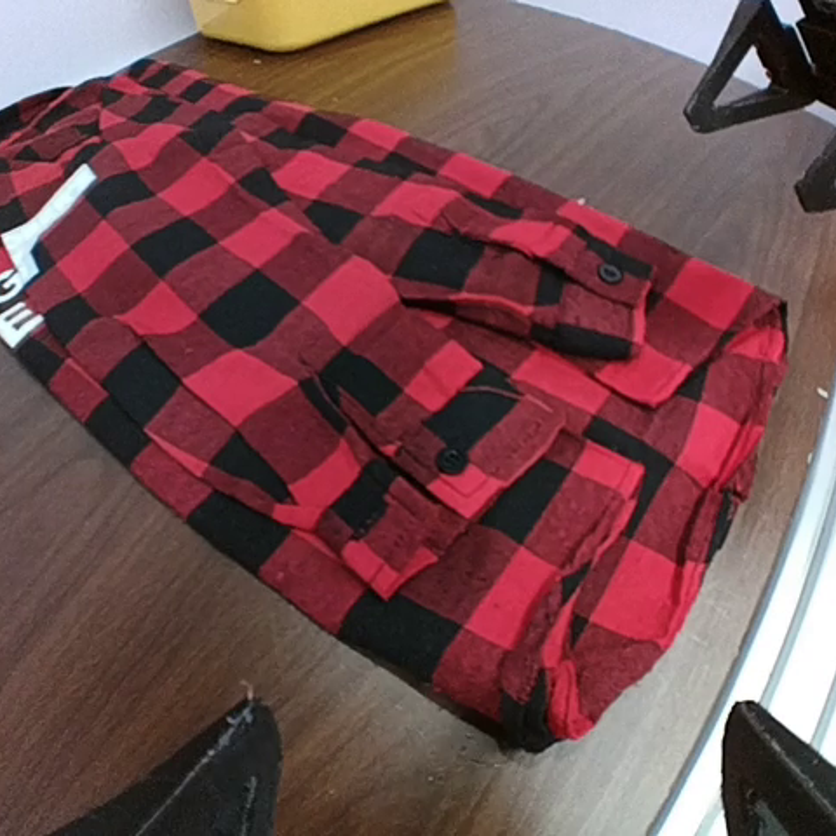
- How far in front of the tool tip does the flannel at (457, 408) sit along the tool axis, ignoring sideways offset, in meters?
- About 0.154 meters
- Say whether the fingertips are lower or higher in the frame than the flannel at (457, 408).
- Lower
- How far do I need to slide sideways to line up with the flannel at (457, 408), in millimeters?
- Left: 17 millimeters
